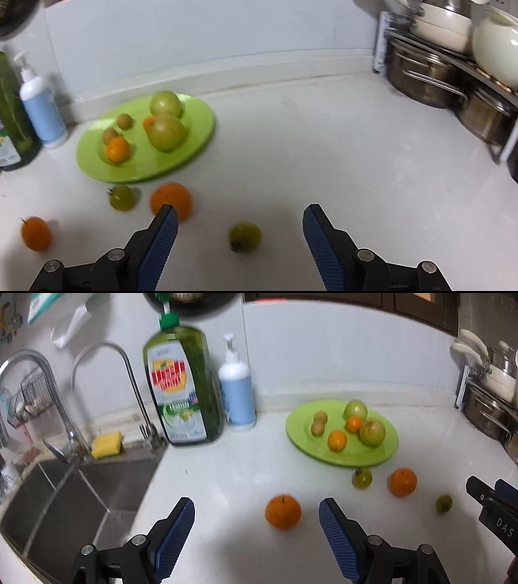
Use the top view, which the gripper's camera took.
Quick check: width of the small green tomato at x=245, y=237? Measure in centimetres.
approximately 2.9 centimetres
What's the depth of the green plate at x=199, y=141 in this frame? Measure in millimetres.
approximately 303 millimetres
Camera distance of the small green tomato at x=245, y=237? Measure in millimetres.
approximately 186 millimetres
